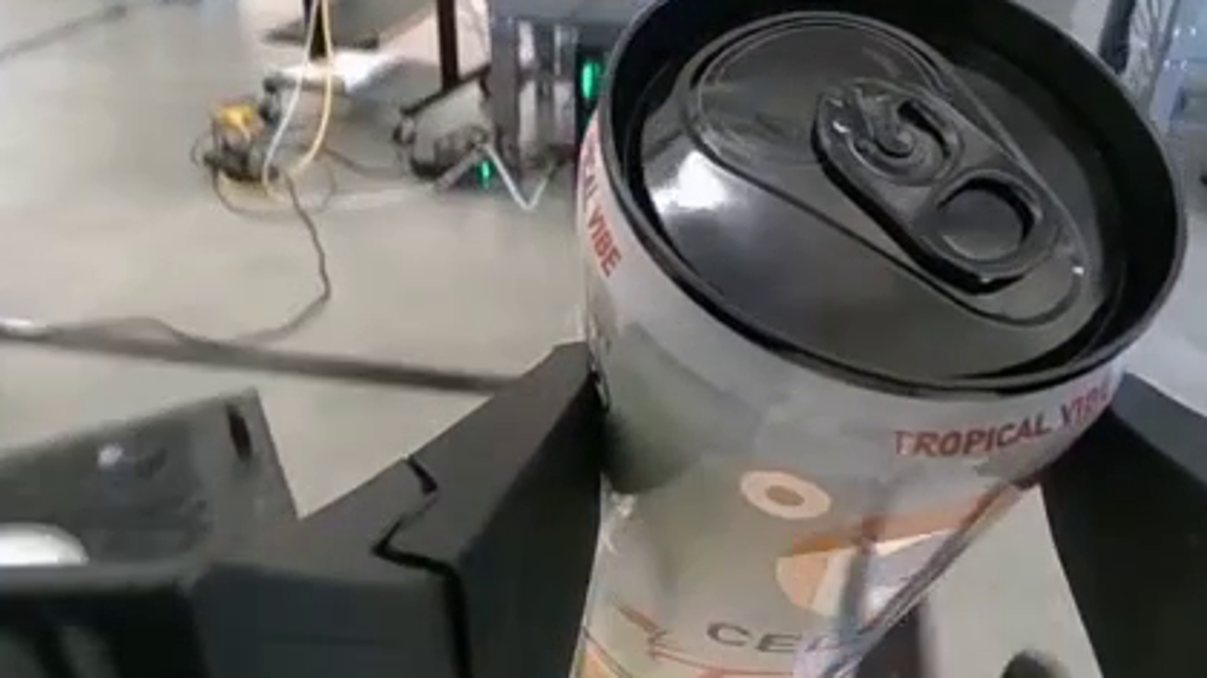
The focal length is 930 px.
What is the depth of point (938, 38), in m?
0.102
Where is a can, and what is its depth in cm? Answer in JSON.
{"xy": [860, 369], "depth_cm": 7.3}
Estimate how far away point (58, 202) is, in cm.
241.2
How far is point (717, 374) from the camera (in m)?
0.077
